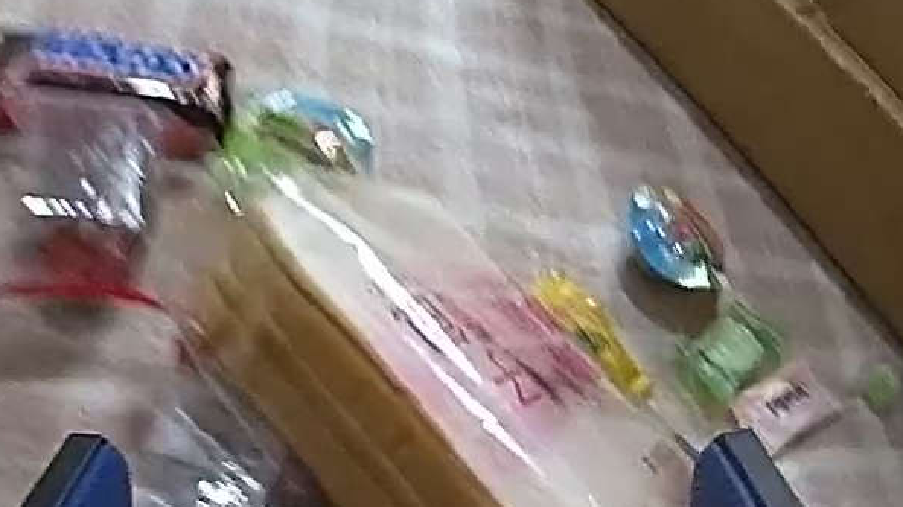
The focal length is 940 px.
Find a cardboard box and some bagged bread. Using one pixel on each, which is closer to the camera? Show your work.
Cardboard box: pixel (883, 111), depth ≈ 27.9 cm
Bagged bread: pixel (469, 448), depth ≈ 15.6 cm
Compare the depths: 15.6 < 27.9
Closer to the camera: bagged bread
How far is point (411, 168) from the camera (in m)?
0.278
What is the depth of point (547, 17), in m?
0.360
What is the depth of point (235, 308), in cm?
17.6
